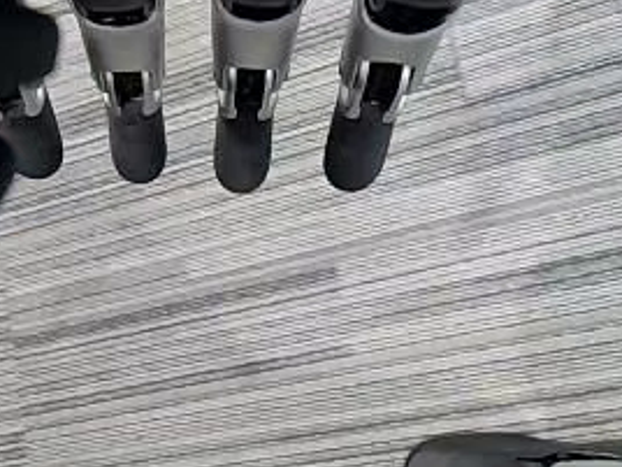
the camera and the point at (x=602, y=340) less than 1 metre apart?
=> Yes.
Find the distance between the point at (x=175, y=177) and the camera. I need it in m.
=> 0.672 metres.
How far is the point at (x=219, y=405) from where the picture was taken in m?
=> 0.618 metres.
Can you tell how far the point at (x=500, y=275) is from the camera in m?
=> 0.597 metres.
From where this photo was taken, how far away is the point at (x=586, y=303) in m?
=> 0.582 metres.
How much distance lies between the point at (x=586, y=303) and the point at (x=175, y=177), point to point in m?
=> 0.351 metres.
